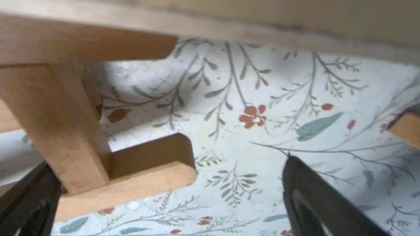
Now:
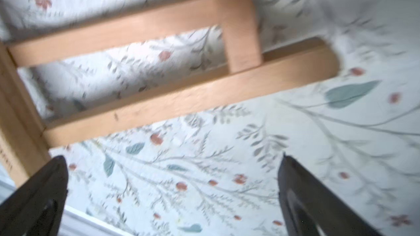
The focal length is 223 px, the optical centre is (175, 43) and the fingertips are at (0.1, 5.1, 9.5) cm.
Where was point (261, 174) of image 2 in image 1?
[227, 210]
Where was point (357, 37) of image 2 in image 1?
[333, 76]
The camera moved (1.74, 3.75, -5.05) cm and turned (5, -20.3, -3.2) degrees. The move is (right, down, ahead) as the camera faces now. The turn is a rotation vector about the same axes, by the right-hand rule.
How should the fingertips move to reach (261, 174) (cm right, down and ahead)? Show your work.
Same point in image 1: (227, 210)
Lens distortion: small
Corrected for the turn = (227, 210) rotated by (-5, 20.3, 3.2) degrees = (318, 281)
Shift in y = 281 - 174 = 107 px
Pixels from centre = 281 - 43 = 238 px
Depth = (focal length · move down - pixels from centre · move ahead) / shift = (223 · 3.75 - 238 · (-5.05)) / 107 = (836.25 - (-1201.9)) / 107 = 2038.15 / 107 = 19.0 cm
Right of the camera ≈ 7.4 cm
Down from the camera ≈ 10.4 cm
From the fingertips = (right, down, depth) - fingertips = (7.4, 10.4, 19.0) - (0.1, 5.1, 9.5) = (7.3, 5.3, 9.5) cm
Between the fingers? no
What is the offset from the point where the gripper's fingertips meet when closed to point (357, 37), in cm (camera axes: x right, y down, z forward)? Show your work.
Same point in image 1: (333, 76)
Lens distortion: small
Corrected for the turn = (333, 76) rotated by (-5, 20.3, 3.2) degrees = (504, 132)
Shift in x = 504 - 357 = 147 px
Pixels from centre = 504 - 175 = 329 px
Depth = (focal length · move right - pixels from centre · move ahead) / shift = (223 · 1.74 - 329 · (-5.05)) / 147 = (388.02 - (-1661.45)) / 147 = 2049.47 / 147 = 13.9 cm
Right of the camera = (x - centre x) · depth / focal length = (357 - 175) · 13.9 / 223 = 11.3 cm
Down from the camera = (y - centre y) · depth / focal length = (37 - 43) · 13.9 / 223 = -0.4 cm
From the fingertips = (right, down, depth) - fingertips = (11.3, -0.4, 13.9) - (0.1, 5.1, 9.5) = (11.2, -5.5, 4.4) cm
Between the fingers? no
